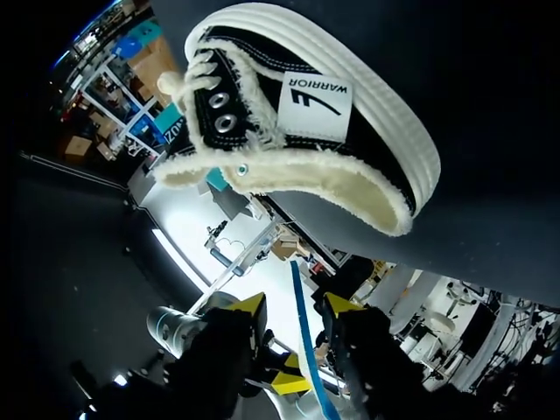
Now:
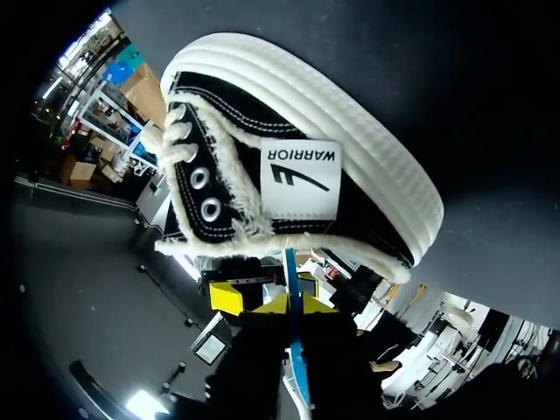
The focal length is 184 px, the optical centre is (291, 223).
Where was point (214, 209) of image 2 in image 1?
[229, 123]
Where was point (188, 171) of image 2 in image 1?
[208, 96]
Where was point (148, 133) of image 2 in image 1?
[168, 75]
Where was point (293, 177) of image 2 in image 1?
[310, 100]
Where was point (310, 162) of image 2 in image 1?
[325, 91]
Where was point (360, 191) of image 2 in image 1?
[367, 123]
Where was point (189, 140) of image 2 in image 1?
[213, 74]
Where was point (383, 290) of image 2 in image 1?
[365, 292]
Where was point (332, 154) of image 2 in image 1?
[344, 88]
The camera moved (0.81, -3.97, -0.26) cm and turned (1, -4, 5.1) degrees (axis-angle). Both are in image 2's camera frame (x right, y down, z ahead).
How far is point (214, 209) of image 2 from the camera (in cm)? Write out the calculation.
Same point in image 1: (229, 123)
Lens distortion: too large to triangulate
Depth ≈ 8.4 cm
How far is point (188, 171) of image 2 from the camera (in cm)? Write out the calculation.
Same point in image 1: (208, 96)
Lens distortion: too large to triangulate
Depth ≈ 8.6 cm
